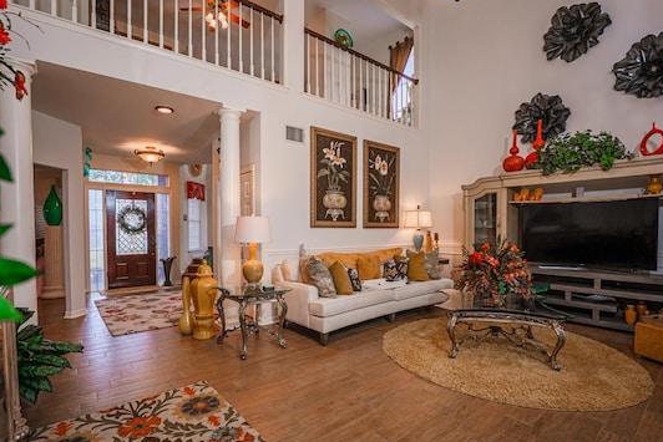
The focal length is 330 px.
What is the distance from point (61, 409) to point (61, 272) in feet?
15.4

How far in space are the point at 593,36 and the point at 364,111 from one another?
2.99 m

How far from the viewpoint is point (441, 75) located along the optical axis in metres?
5.94

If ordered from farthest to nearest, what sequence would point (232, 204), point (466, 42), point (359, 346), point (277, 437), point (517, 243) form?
1. point (466, 42)
2. point (517, 243)
3. point (232, 204)
4. point (359, 346)
5. point (277, 437)

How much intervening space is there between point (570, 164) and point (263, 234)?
12.0ft

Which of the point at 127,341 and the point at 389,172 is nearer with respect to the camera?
the point at 127,341

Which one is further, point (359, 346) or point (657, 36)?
point (657, 36)

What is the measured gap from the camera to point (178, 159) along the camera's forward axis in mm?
6642

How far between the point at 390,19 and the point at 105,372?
6916 mm

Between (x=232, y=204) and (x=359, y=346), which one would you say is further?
(x=232, y=204)

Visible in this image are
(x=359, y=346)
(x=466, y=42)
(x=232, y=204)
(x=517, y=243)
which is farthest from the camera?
(x=466, y=42)

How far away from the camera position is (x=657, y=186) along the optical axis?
3.50 metres

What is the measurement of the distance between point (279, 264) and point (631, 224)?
13.2 ft

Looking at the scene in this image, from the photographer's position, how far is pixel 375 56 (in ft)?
23.2

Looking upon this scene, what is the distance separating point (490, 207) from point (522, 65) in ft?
7.11

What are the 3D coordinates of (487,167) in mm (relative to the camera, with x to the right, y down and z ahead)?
(2483, -839, 5253)

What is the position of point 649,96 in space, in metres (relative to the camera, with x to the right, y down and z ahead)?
(3.64, -1.42, 3.84)

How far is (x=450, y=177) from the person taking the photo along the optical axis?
5728 millimetres

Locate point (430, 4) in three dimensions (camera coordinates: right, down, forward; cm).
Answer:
(176, -386, 603)

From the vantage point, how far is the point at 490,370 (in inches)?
102

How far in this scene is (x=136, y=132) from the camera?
4684 millimetres

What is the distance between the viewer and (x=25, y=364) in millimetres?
1809

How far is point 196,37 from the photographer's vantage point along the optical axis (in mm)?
6318
